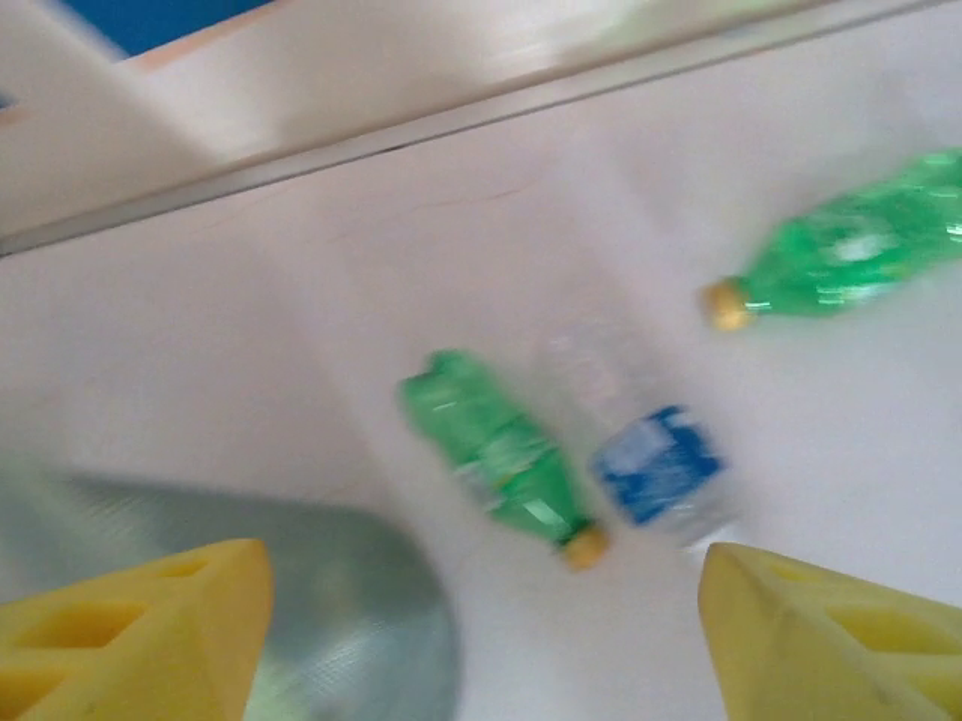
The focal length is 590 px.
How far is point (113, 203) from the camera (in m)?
0.626
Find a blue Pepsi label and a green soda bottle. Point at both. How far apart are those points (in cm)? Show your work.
Blue Pepsi label: at (659, 458), depth ≈ 31.6 cm
Green soda bottle: at (844, 254), depth ≈ 31.1 cm
Difference across the image ≈ 14.6 cm
Depth difference = 31.6 − 31.1 = 0.5 cm
Distance = √(difference across the image² + depth difference²) = √(14.6² + 0.5²) = 14.6 cm
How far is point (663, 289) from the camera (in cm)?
39.9
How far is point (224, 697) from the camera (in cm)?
8.0
